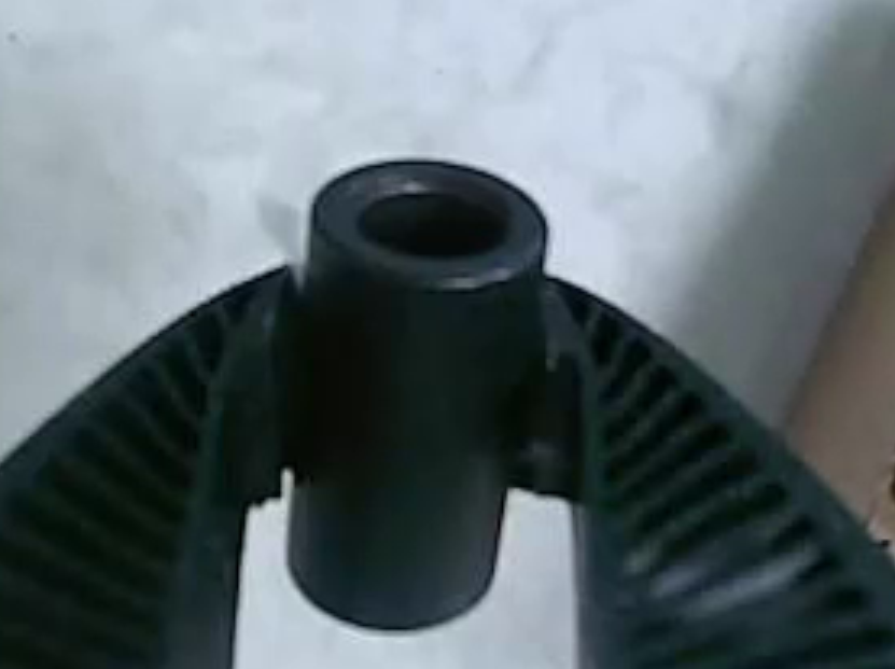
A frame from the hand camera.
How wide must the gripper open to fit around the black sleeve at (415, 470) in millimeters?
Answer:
27 mm
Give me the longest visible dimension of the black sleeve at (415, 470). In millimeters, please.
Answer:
43 mm
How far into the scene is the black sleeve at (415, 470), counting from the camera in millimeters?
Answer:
126 mm
